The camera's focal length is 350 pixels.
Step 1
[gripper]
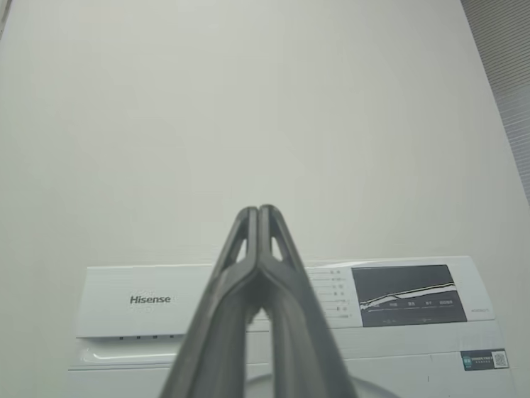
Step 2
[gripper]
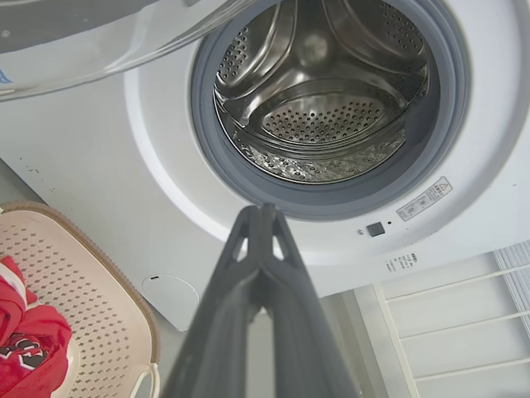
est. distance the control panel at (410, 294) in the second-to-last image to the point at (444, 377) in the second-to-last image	11.8 centimeters
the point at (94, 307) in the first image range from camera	48.7 centimeters
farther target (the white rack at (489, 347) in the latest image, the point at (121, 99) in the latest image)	The white rack at (489, 347) in the latest image
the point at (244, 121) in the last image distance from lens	88.8 centimeters
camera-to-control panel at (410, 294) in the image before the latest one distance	53.2 centimeters
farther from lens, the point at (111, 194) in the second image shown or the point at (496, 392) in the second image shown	The point at (496, 392) in the second image shown
